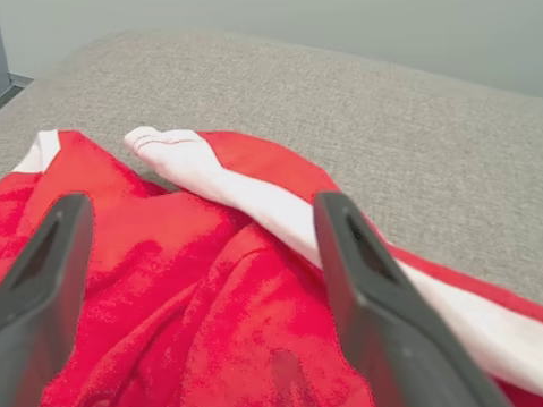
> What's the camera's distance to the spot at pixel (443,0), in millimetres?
approximately 537 mm
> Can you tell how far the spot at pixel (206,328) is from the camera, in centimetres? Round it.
approximately 14 cm
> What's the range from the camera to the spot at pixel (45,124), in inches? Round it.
approximately 11 in
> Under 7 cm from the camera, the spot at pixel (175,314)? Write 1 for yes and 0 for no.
0
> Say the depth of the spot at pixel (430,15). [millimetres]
approximately 549 mm
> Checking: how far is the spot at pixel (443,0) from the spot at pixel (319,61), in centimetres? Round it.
approximately 25 cm
